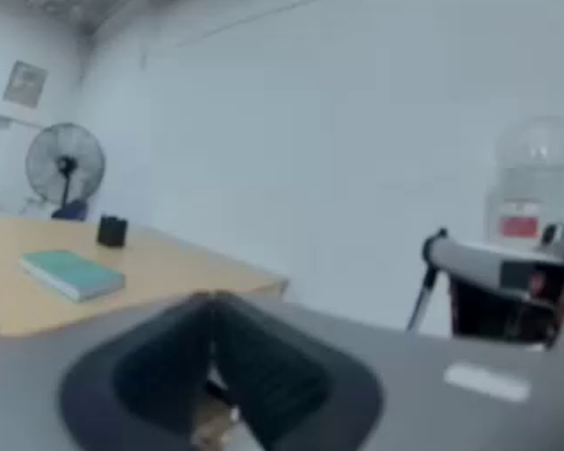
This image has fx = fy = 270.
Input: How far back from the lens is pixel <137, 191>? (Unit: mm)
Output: 1701
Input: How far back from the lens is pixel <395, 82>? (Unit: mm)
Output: 997
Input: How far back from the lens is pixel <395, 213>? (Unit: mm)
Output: 1025
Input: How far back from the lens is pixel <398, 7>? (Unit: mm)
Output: 958
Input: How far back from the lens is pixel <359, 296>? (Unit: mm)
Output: 1078
